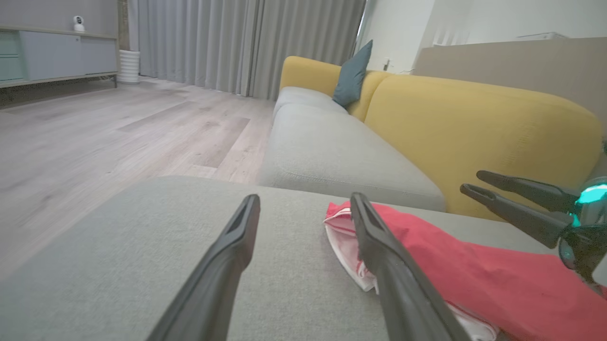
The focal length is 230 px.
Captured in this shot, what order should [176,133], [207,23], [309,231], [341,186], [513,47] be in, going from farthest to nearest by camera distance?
[207,23]
[176,133]
[513,47]
[341,186]
[309,231]

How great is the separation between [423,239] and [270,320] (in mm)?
179

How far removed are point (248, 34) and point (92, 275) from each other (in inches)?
142.70

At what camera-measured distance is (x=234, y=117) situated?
2278mm

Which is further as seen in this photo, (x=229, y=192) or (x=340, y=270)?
(x=229, y=192)

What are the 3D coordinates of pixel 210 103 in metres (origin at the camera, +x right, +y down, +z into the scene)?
(-1.047, -0.871, 2.577)

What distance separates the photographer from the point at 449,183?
2.450 ft

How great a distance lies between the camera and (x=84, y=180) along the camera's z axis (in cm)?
91.9

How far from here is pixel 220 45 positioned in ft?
10.399

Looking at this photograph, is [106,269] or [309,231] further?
[309,231]

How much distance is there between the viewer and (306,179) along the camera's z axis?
61.7 centimetres

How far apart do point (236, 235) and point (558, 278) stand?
491mm

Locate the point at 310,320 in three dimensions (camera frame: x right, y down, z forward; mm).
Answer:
(7, 134, 219)

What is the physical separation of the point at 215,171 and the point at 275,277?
3.495 feet

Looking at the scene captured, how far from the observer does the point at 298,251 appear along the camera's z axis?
297 mm

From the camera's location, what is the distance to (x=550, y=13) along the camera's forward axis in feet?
3.288

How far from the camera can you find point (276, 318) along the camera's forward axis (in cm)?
21.6

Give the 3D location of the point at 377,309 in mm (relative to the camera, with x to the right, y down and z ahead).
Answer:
(78, 136, 241)

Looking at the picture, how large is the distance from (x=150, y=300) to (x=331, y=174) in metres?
0.499

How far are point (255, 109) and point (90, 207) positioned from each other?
7.306 ft

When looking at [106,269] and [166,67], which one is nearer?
[106,269]

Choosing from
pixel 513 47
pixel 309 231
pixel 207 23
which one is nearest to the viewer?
pixel 309 231

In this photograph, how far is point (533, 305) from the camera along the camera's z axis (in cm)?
27.1
